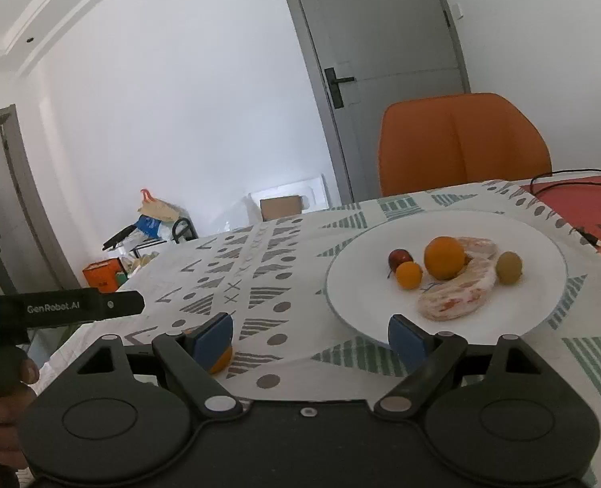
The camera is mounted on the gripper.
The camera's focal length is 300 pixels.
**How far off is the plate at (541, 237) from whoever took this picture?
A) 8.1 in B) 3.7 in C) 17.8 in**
A

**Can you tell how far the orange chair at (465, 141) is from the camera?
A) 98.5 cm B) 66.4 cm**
B

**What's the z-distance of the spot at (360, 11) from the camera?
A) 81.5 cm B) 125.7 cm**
B

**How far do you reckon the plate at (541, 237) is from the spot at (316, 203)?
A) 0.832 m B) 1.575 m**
B

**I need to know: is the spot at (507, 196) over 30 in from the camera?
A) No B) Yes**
A

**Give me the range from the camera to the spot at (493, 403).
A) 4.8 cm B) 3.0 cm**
A

